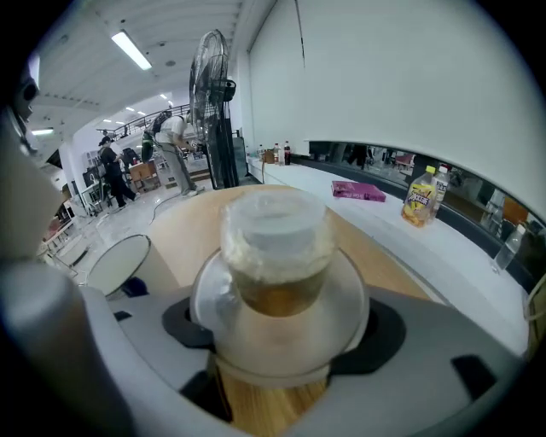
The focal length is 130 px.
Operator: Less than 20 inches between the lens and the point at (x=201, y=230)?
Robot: Yes.
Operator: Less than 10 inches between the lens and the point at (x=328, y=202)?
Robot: No.
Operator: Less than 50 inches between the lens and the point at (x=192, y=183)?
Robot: No.
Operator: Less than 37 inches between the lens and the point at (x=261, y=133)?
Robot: No.
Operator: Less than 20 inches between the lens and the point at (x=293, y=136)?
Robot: No.
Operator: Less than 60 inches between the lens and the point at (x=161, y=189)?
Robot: No.
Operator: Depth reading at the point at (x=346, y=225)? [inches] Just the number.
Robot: 9.7
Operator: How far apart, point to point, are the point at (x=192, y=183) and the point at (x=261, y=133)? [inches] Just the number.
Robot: 55.9
